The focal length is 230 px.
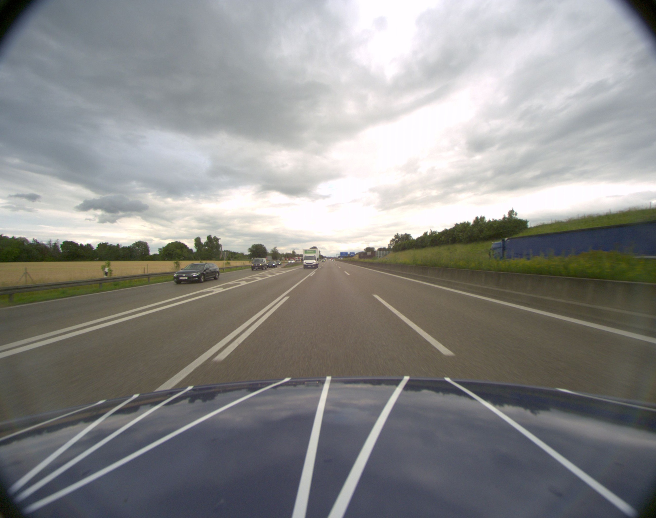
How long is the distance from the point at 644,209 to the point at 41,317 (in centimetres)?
6187

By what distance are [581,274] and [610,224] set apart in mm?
45742

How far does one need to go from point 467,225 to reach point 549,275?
243ft

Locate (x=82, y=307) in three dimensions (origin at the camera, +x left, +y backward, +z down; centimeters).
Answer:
(962, -900, 179)

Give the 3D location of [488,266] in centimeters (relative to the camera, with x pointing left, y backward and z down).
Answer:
(-661, -957, 21)

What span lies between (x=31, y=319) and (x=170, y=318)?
4.69 m

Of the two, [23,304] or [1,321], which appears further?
[23,304]

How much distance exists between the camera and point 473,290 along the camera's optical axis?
965cm

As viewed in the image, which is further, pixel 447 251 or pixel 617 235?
pixel 447 251

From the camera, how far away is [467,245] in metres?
66.1

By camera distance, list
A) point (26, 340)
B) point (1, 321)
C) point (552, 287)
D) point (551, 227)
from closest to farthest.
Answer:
point (26, 340) → point (552, 287) → point (1, 321) → point (551, 227)

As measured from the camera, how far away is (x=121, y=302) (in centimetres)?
991

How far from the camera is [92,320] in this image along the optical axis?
6878 millimetres

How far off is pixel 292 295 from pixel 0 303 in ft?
39.3

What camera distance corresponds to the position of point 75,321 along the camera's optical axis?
6756mm

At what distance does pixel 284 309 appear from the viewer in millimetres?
7737

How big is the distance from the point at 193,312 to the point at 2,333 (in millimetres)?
4131

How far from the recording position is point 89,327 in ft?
20.2

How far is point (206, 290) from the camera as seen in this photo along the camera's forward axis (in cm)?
1305

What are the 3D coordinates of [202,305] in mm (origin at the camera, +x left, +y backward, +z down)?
(4837, -8812, 1672)

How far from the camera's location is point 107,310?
824 cm

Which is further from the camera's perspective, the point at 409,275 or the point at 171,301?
the point at 409,275

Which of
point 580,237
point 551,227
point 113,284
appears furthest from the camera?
point 551,227
